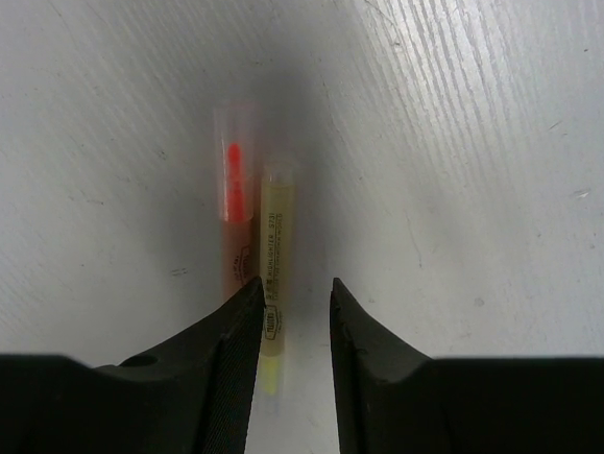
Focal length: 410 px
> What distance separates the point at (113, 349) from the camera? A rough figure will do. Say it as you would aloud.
Nineteen centimetres
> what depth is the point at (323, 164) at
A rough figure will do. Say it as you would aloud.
Fourteen centimetres
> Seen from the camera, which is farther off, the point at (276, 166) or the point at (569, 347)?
The point at (569, 347)
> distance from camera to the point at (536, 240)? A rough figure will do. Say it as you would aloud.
Fifteen centimetres
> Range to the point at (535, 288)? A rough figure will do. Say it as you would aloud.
Sixteen centimetres
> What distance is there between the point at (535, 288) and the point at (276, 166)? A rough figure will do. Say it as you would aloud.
Eleven centimetres
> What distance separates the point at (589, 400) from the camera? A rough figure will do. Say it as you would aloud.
Three centimetres
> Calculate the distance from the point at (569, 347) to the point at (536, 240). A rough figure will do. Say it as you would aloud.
Six centimetres
